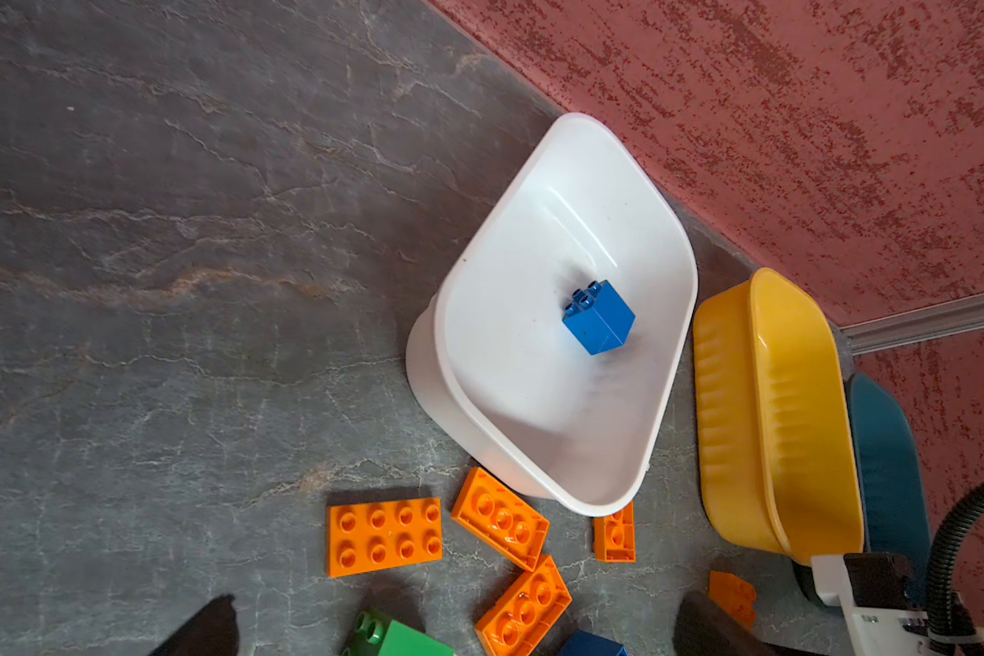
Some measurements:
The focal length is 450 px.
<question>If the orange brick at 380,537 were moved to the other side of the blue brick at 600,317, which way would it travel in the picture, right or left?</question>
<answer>Right</answer>
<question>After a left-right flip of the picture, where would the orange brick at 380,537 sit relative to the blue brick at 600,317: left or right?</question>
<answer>Right</answer>
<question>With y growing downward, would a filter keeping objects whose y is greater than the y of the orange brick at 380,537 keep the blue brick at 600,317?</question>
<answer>No</answer>
